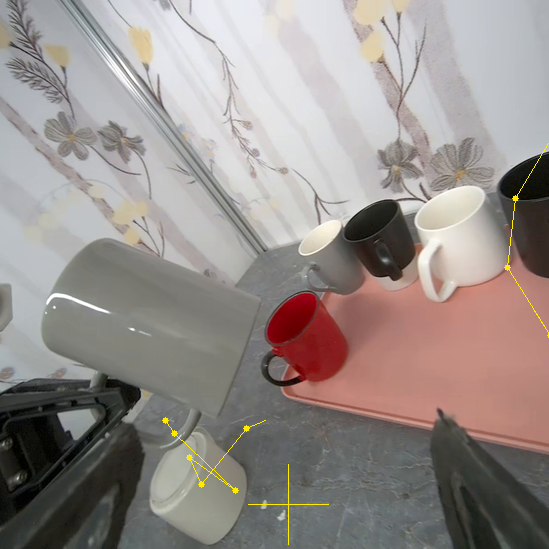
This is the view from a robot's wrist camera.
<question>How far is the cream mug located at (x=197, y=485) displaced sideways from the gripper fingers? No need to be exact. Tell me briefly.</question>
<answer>4 inches left or so.</answer>
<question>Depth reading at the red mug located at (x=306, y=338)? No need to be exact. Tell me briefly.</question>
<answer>15 inches, roughly.</answer>
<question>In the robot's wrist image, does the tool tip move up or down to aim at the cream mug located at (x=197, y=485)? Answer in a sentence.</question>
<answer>The answer is down.</answer>
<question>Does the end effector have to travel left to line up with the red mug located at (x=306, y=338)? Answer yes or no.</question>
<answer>No</answer>
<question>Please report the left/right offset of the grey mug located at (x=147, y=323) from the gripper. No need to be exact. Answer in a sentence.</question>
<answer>It comes to 3 inches left.</answer>
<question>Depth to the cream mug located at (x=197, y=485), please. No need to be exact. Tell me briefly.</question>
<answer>Roughly 13 inches from the viewpoint.</answer>
